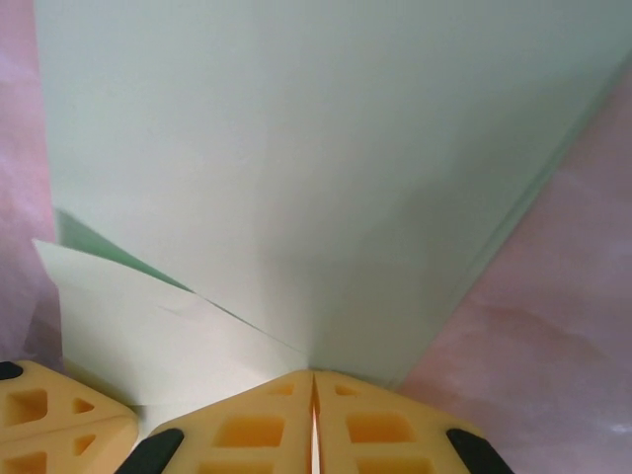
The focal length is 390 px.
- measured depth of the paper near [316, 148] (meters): 0.068
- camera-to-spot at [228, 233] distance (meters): 0.083
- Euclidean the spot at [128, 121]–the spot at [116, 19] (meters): 0.019
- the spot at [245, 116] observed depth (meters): 0.071
